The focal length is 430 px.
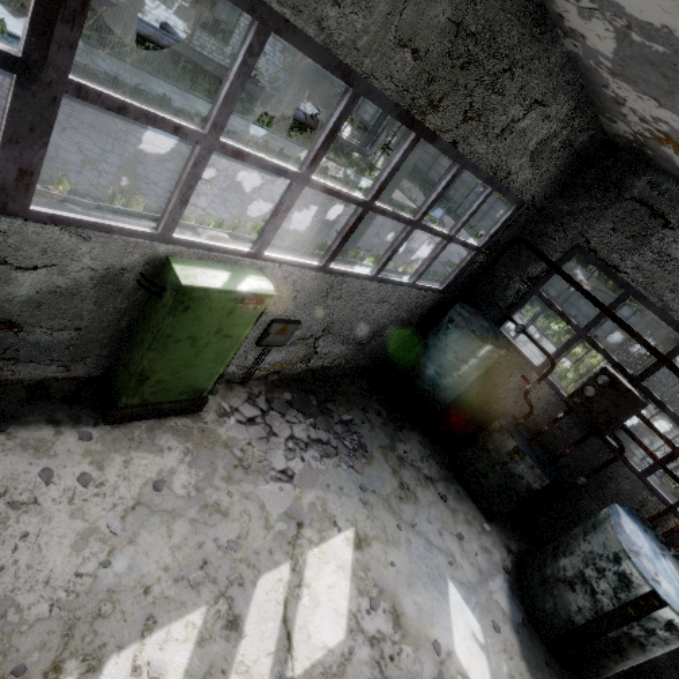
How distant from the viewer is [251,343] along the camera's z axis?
7.02m

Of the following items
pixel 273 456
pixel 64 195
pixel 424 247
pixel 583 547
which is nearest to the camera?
pixel 273 456

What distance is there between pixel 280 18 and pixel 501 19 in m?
2.81

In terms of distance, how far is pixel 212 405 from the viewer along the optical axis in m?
7.00

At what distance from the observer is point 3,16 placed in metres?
13.6

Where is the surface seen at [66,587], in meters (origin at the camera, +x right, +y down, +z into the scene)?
(-2.65, 2.40, 4.30)

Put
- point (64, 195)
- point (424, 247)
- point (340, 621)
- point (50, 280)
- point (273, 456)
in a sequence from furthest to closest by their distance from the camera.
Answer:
point (424, 247), point (64, 195), point (273, 456), point (340, 621), point (50, 280)

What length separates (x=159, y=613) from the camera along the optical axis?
15.1 feet

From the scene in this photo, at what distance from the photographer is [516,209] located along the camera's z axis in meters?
8.63

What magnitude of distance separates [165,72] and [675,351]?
22.0 m

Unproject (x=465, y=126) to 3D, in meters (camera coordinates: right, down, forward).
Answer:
(1.73, -2.95, 5.83)

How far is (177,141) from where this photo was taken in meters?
14.6

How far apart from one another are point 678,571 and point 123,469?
8871mm

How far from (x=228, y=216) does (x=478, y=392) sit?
851cm

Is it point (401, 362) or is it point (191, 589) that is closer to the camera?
point (191, 589)

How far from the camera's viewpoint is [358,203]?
5902mm

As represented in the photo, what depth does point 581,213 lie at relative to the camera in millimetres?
8804

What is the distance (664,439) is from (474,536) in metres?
3.84

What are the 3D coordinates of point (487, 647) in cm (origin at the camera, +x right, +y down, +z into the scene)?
(226, 467, 682)

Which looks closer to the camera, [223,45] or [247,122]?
[247,122]

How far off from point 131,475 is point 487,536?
6817mm

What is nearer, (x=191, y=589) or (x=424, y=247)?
(x=191, y=589)

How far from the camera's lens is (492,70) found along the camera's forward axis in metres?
5.32
